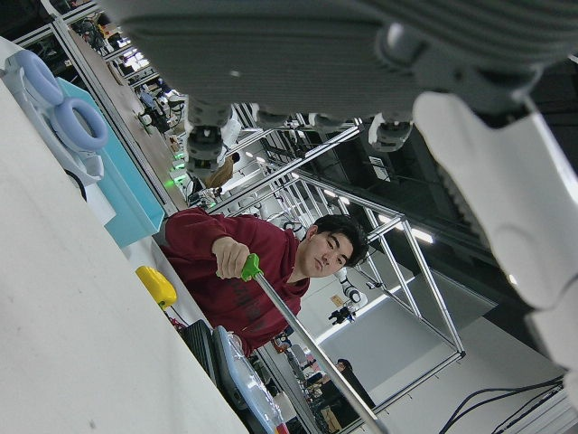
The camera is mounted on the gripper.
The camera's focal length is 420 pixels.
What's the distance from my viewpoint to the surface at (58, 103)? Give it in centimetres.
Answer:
About 67.4 centimetres from the camera.
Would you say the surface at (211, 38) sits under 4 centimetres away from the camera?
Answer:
Nope.
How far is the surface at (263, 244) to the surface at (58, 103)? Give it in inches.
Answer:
Close to 31.7 inches.
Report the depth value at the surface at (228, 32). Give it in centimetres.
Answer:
Its depth is about 7.7 centimetres.
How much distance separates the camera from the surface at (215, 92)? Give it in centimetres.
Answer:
It's roughly 9.4 centimetres from the lens.
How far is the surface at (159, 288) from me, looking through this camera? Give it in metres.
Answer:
0.789 metres, roughly.
